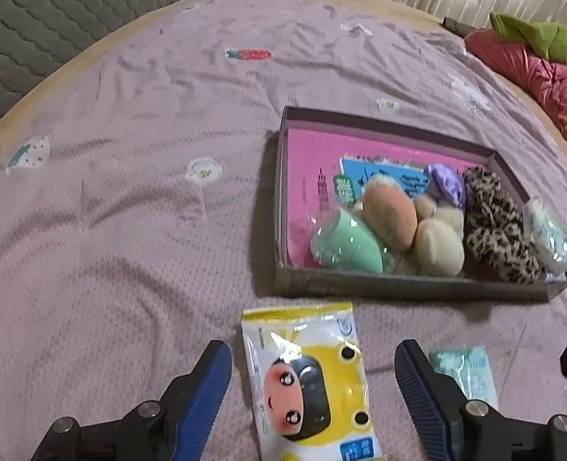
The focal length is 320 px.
The segment joining the yellow cartoon packet at (310, 395) and point (194, 271) has a length of 115 millimeters.
As the crow flies, point (270, 403) to the bedsheet at (113, 237) is 174 millimeters.
The bedsheet at (113, 237) is at a depth of 231 millimeters.
The straight-line distance between point (54, 162) and point (381, 315) is 339 millimeters.
The picture puts the yellow cartoon packet at (310, 395) at a depth of 168 millimeters.
From the look of it, point (54, 162) is 260 millimeters from the camera.
Of point (242, 315) and point (183, 409), the more remote from the camera is point (242, 315).
Seen from the camera, of point (270, 403) and point (371, 318) the further one is point (371, 318).
